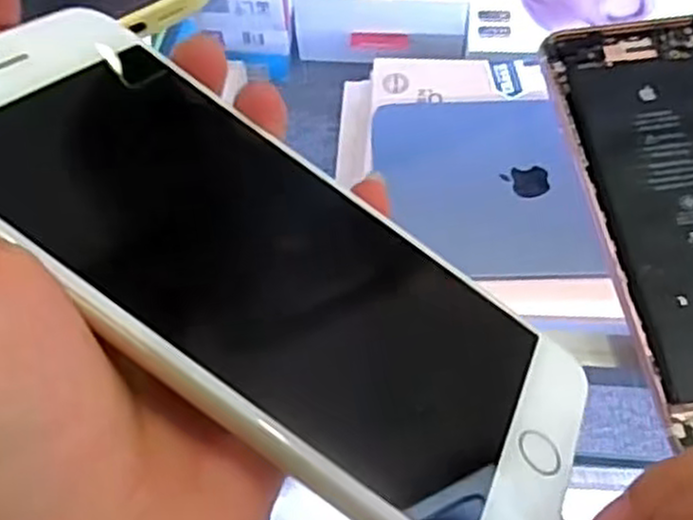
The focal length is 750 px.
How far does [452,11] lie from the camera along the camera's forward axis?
1.947ft

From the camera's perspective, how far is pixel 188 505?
0.135 meters

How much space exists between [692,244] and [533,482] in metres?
0.107

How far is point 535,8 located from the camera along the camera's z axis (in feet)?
1.941

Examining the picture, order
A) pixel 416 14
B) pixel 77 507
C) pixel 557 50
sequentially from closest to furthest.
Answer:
1. pixel 77 507
2. pixel 557 50
3. pixel 416 14

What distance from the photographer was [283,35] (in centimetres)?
59.4

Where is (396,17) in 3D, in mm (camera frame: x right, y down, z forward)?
(39, -189, 600)

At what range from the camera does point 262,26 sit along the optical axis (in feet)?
1.910

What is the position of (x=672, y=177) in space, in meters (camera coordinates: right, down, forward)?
(0.101, -0.025, 0.235)

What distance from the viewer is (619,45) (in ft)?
0.890

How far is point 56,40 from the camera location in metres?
0.173

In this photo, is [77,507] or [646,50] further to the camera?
[646,50]

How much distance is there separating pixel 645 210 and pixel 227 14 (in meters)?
0.422

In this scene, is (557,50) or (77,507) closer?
(77,507)

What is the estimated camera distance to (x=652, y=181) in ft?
0.771

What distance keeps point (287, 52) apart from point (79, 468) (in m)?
0.529

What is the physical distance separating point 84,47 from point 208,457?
0.100 meters

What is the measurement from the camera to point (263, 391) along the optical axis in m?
1.186

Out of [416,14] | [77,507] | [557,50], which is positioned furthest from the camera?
[416,14]

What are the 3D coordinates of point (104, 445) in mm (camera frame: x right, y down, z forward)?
(-41, 31, 125)

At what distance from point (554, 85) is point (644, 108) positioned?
0.099ft

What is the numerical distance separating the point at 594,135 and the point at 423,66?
1.003ft
